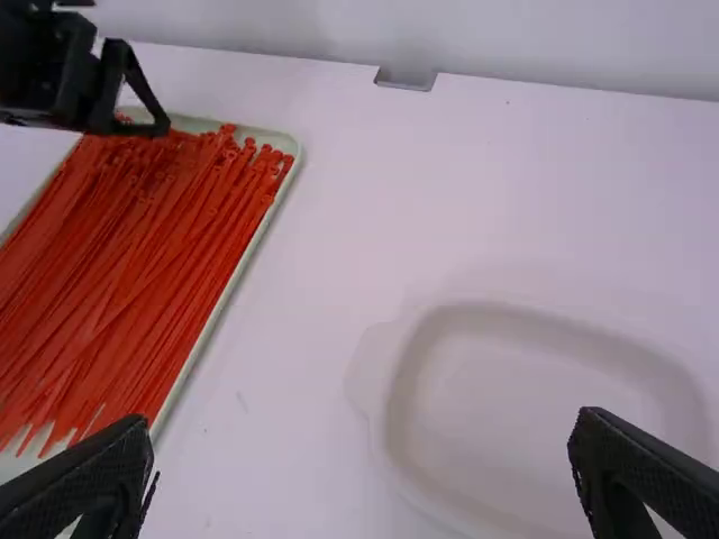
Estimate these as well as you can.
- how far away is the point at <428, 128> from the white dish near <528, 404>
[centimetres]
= 27
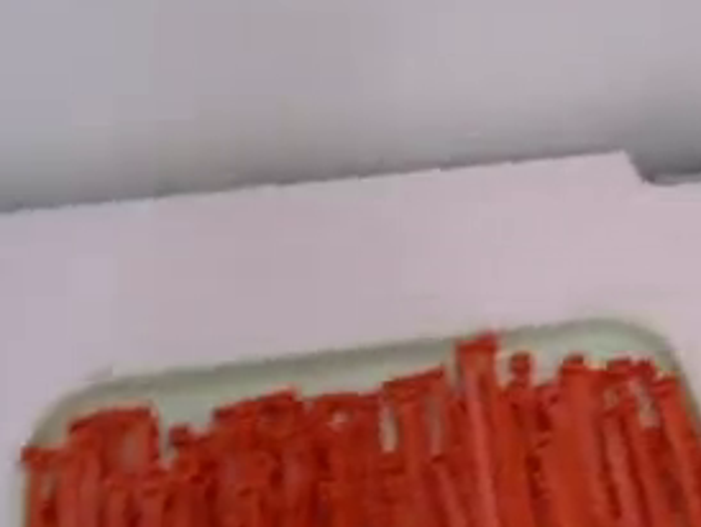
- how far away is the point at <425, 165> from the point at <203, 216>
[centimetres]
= 12
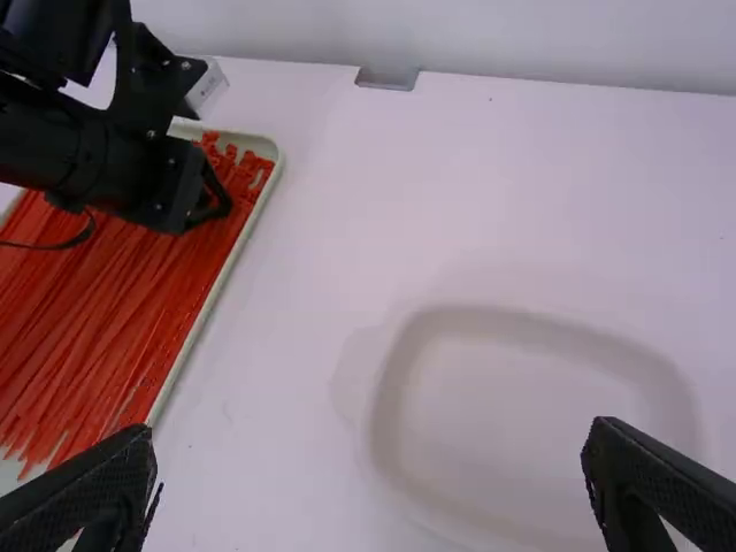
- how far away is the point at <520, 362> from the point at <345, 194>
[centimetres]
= 21
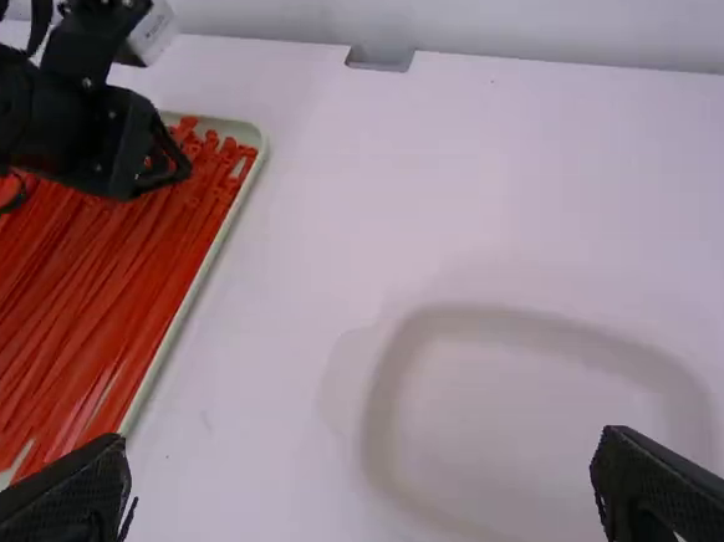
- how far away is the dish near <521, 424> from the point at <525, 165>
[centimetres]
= 20
